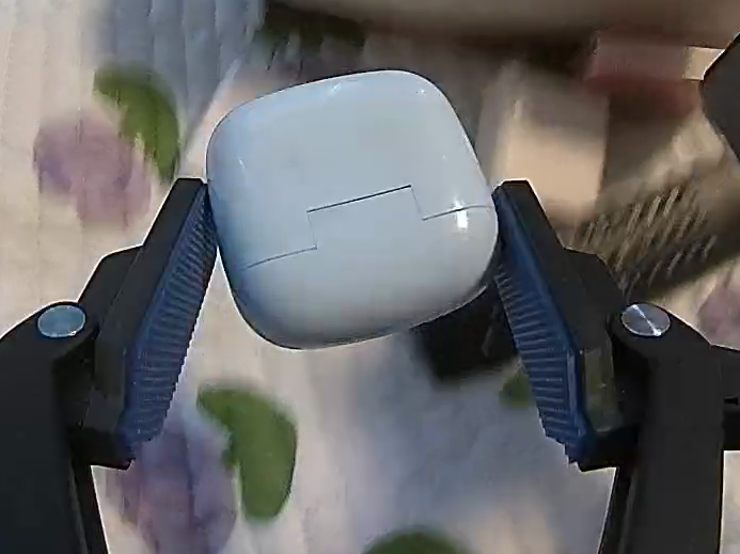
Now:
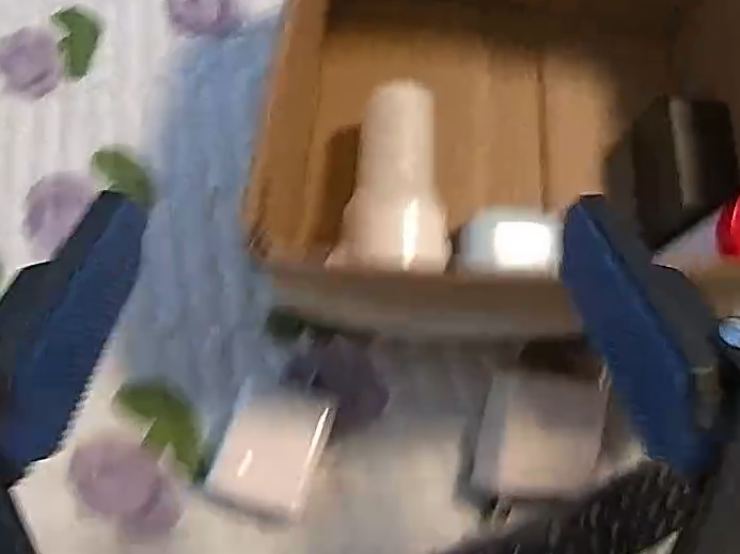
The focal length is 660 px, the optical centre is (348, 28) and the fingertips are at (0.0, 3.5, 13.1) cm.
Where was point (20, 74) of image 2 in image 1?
out of view
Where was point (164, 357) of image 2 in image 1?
[152, 50]
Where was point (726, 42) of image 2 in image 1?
out of view
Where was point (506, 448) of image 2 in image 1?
[503, 139]
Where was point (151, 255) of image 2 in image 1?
out of view
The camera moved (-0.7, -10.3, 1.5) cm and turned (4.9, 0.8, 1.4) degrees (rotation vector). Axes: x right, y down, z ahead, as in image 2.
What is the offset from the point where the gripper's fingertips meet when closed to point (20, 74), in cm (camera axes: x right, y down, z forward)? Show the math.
Match in image 1: out of view, so can't triangulate
Depth ~ 31.0 cm
Right of the camera ~ -16.9 cm
Down from the camera ~ 2.3 cm
From the fingertips = (right, down, depth) - fingertips = (-16.9, 2.3, 31.0) - (0.0, 3.5, 13.1) = (-16.9, -1.2, 17.9) cm
Between the fingers? no
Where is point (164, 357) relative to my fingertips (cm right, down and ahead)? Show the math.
Match in image 1: (152, 50)
Lens distortion: too large to triangulate
Depth ~ 23.7 cm
Right of the camera ~ -7.5 cm
Down from the camera ~ 13.4 cm
From the fingertips = (right, down, depth) - fingertips = (-7.5, 13.4, 23.7) - (0.0, 3.5, 13.1) = (-7.5, 9.9, 10.6) cm
Between the fingers? no
